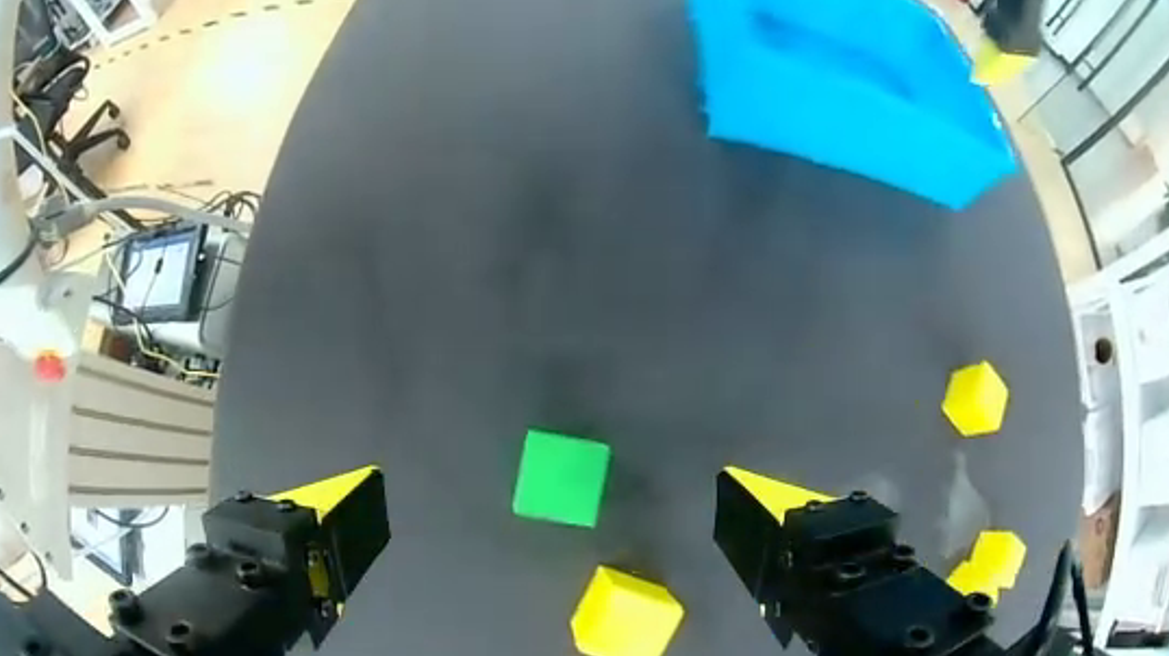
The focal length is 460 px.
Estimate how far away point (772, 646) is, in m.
0.156
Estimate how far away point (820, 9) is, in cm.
26.9
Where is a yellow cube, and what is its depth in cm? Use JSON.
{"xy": [624, 615], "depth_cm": 13.6}
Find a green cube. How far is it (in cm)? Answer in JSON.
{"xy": [561, 478], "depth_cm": 15.0}
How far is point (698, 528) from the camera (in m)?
0.172
